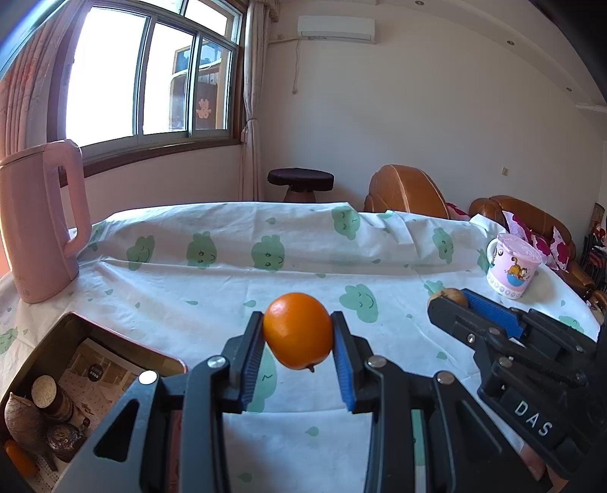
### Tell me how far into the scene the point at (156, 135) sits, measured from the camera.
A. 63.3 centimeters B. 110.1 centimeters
B

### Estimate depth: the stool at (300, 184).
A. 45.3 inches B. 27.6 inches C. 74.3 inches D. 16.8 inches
C

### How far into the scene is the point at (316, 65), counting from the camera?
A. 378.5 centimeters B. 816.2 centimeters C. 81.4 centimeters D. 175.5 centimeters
D

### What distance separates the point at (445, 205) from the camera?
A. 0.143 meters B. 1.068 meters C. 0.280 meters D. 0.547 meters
B

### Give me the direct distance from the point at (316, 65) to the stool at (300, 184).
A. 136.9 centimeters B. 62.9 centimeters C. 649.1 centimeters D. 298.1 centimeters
A

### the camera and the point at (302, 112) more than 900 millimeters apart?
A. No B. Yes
B

